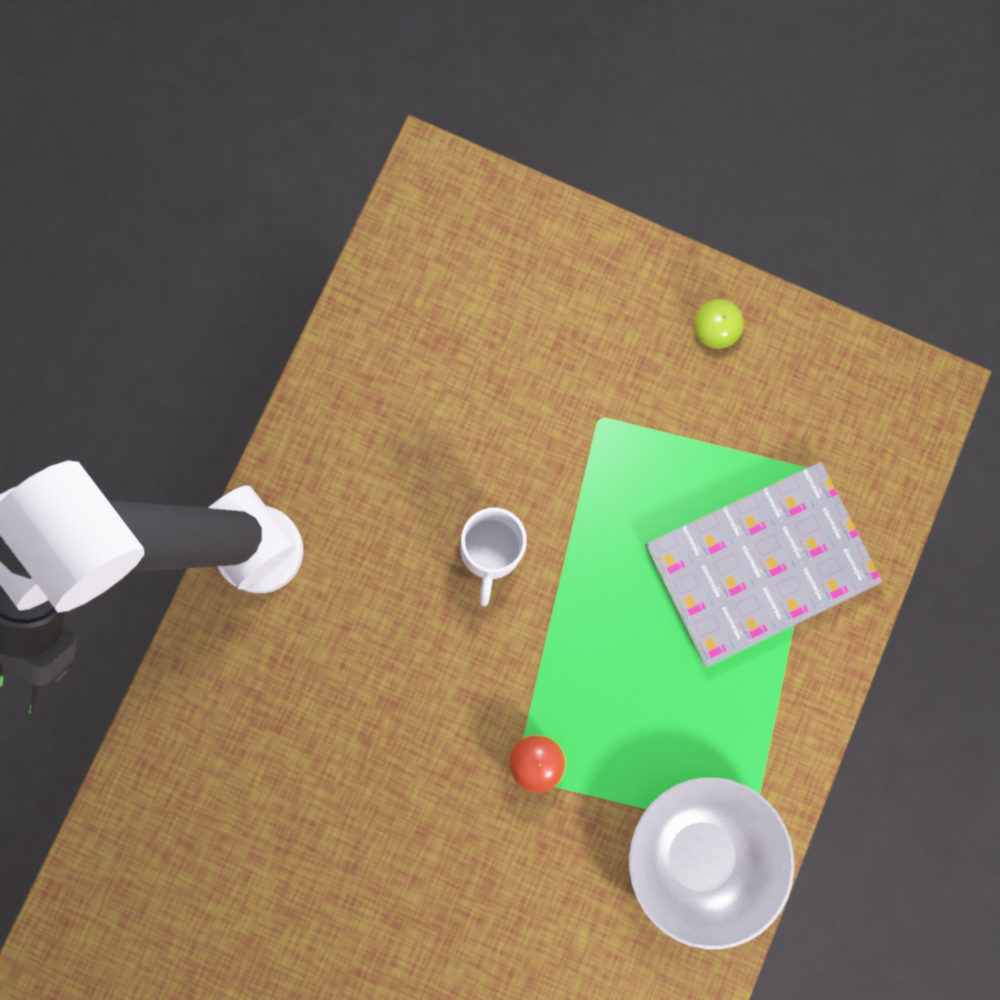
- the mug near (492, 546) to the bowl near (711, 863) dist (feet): 1.5
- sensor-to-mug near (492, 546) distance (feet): 5.0
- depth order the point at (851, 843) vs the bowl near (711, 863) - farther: point at (851, 843)
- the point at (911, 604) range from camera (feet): 8.2
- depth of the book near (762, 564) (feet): 5.0
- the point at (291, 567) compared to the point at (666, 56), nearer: point at (291, 567)
